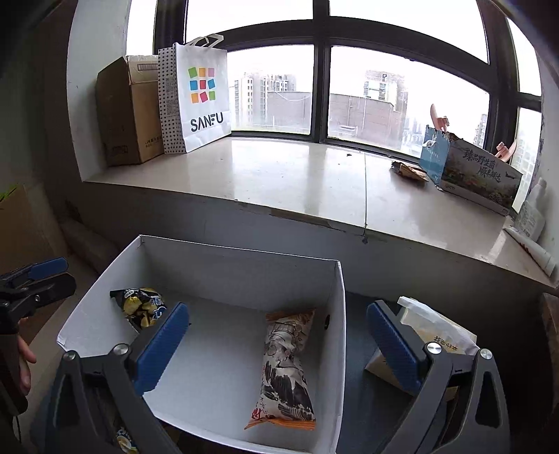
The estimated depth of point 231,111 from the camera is 80.5 cm.
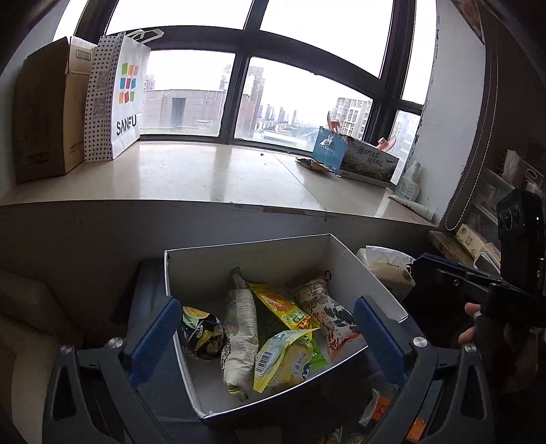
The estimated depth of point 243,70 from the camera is 63.9 cm.
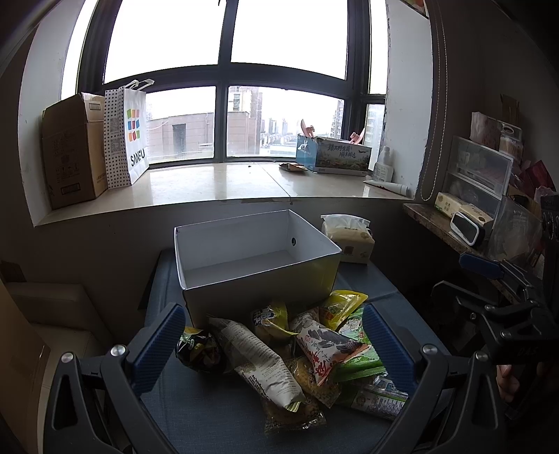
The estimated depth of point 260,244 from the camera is 54.9 cm.
